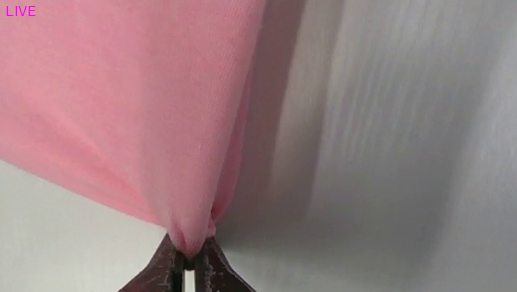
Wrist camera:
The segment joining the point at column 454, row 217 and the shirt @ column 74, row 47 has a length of 0.119 metres.
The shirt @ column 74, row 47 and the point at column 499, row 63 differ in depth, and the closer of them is the point at column 499, row 63.
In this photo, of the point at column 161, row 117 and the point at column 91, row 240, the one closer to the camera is the point at column 161, row 117.
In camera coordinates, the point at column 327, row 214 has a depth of 0.128 metres.
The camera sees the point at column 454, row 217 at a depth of 0.114 metres.
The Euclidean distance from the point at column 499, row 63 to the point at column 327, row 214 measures 0.054 metres.
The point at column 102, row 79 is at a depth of 0.140 metres.
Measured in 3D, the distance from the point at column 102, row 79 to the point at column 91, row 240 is 0.071 metres.
